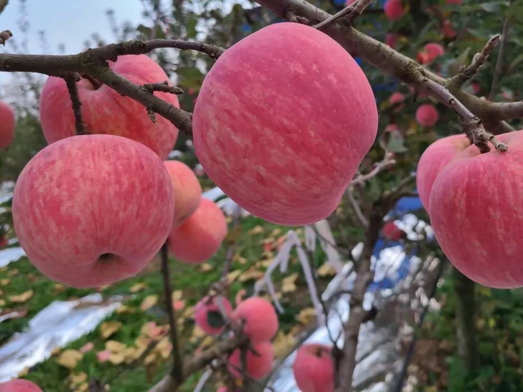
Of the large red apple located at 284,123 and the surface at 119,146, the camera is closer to the large red apple located at 284,123.
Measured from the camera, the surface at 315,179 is 258 mm away.
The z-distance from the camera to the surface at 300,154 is 253 mm.
